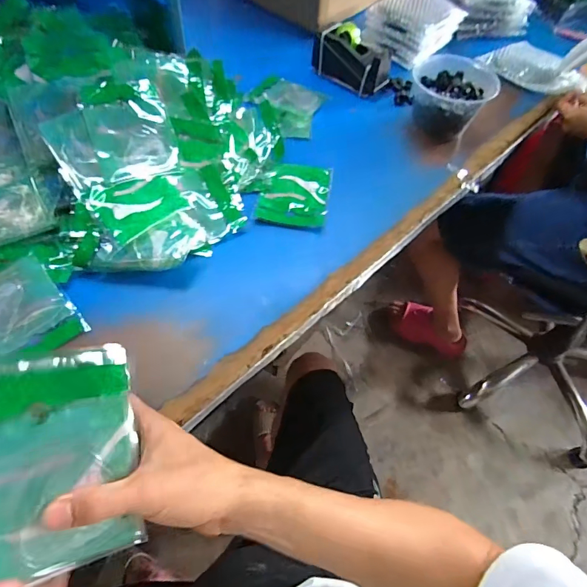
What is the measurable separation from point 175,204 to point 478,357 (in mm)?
1156

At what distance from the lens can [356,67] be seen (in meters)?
0.716

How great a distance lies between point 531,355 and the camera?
1179 mm

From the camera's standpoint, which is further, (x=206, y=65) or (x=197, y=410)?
(x=206, y=65)

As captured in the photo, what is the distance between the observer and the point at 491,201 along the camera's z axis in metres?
0.873

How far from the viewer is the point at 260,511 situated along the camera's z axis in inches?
11.62

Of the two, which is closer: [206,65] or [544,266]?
[206,65]

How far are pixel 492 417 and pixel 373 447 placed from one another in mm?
372

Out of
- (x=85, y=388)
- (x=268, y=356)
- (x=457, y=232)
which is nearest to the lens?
(x=85, y=388)

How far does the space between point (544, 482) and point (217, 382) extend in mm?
1090

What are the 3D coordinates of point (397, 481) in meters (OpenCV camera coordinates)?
(0.289, 0.522, 1.087)

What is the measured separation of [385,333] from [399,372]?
0.430 ft

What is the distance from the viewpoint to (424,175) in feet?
2.380

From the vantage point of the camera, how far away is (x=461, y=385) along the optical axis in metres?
1.178

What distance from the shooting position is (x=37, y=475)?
25.7 cm

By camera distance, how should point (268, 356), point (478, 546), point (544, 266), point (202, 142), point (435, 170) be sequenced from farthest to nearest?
1. point (544, 266)
2. point (435, 170)
3. point (202, 142)
4. point (268, 356)
5. point (478, 546)

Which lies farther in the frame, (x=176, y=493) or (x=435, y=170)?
(x=435, y=170)

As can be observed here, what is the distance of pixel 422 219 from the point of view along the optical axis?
0.610m

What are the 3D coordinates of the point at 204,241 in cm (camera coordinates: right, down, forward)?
(-12.0, -7.0, 52.4)

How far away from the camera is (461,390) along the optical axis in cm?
117.2

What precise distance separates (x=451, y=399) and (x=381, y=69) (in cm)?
91.1

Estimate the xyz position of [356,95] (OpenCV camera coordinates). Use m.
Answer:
(0.121, -0.379, 0.747)

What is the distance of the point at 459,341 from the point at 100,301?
108.2cm
